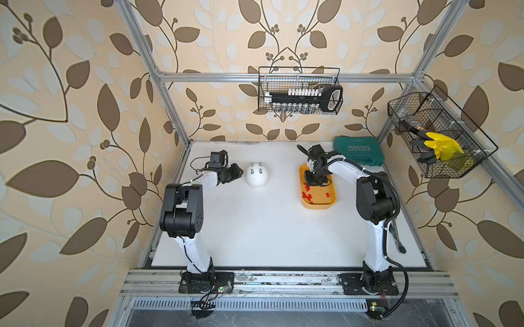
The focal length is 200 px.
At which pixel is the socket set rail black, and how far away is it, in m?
(310, 100), 0.848 m
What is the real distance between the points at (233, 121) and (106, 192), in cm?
67.8
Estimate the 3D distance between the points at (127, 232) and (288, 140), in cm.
91.8
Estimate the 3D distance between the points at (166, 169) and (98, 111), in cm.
41.5
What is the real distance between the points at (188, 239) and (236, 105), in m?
0.726
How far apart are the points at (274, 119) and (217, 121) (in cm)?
32.3
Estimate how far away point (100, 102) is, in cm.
64.2
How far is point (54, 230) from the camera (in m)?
0.516
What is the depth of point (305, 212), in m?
0.944
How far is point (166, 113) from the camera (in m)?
1.065
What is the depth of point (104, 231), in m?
0.666
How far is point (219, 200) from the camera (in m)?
0.984
